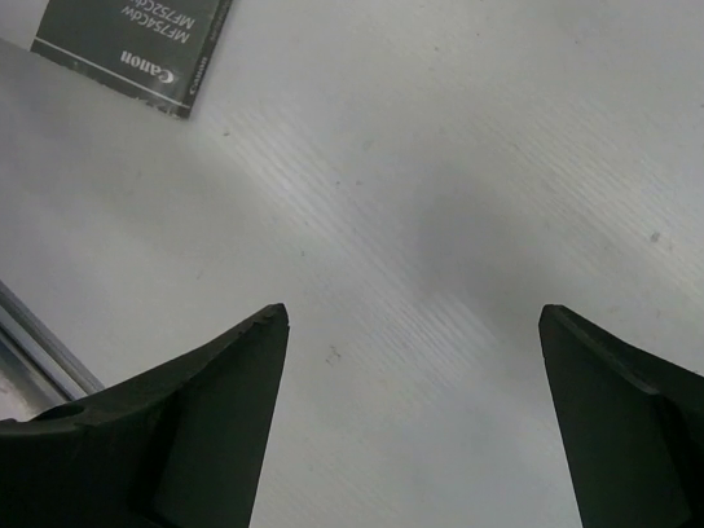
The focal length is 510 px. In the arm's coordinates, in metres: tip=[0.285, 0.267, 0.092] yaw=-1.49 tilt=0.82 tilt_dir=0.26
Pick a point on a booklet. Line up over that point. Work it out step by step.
Booklet: pixel (148, 3)
Going straight down, the gripper lands at: (454, 277)
Error right in the image ≈ -0.158 m
Error up in the image ≈ 0.143 m
Image right, in the arm's axes = (cos(yaw), sin(yaw)) = (cos(-1.49), sin(-1.49)) = (0.081, -0.997)
Image up, in the arm's axes = (-sin(yaw), cos(yaw)) = (0.997, 0.081)
Move = error right * image right + error up * image up = -0.158 * (0.081, -0.997) + 0.143 * (0.997, 0.081) = (0.130, 0.169) m
Target = tip + move = (0.285, 0.267) + (0.130, 0.169) = (0.415, 0.436) m
Distance to move = sqrt(0.130^2 + 0.169^2) = 0.213 m
Already lined up (within 0.02 m)? 0.213 >= 0.02, so no
